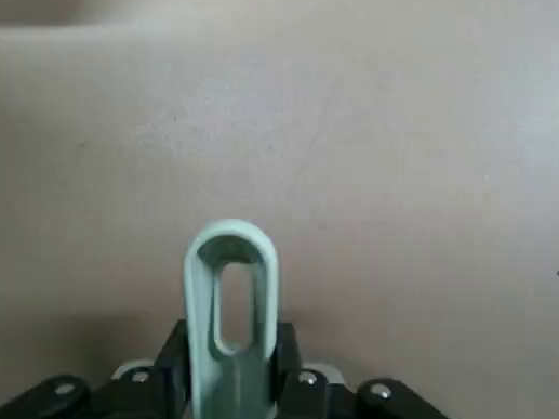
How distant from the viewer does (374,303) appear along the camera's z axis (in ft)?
0.766

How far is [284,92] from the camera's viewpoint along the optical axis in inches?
9.81

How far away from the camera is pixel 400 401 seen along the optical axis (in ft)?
0.326

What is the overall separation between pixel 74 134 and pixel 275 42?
134 millimetres

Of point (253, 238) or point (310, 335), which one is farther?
point (310, 335)

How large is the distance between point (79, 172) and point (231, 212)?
95mm

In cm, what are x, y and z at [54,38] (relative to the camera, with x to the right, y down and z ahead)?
(-14.2, -10.8, 25.5)

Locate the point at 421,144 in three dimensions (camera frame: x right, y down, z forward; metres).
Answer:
(0.081, -0.037, 0.245)

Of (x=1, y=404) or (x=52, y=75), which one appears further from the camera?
(x=52, y=75)

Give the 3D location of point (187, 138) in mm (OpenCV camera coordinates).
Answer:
(-55, -42, 246)

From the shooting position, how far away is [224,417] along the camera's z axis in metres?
0.141

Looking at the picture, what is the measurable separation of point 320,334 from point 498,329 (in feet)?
0.316

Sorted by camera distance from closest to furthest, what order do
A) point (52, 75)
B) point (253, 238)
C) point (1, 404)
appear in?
point (253, 238) → point (1, 404) → point (52, 75)

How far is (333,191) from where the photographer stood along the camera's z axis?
0.241 meters

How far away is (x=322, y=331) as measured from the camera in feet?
0.760

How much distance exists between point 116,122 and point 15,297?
4.62 inches

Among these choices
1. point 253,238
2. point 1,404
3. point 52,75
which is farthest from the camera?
point 52,75

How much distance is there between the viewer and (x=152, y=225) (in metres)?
0.240

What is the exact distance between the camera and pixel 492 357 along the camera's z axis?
23.0cm

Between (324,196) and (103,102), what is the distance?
0.477ft

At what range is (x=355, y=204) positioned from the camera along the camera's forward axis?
241 mm

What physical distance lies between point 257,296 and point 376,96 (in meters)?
0.158
